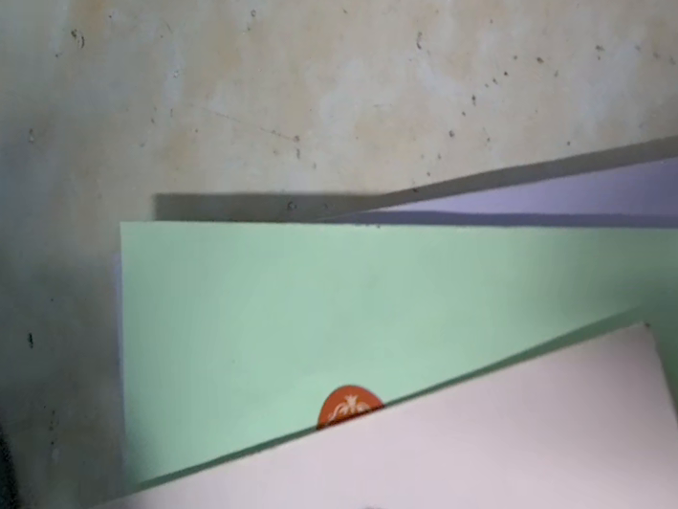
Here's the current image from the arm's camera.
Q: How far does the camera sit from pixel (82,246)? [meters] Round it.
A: approximately 0.30 meters
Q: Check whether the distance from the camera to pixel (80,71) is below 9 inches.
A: nope
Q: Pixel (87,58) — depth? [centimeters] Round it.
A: approximately 29 centimeters
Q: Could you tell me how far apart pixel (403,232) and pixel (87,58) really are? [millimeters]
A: approximately 183 millimeters
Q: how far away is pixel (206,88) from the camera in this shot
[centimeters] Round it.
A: approximately 23 centimeters
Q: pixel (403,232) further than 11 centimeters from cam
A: yep
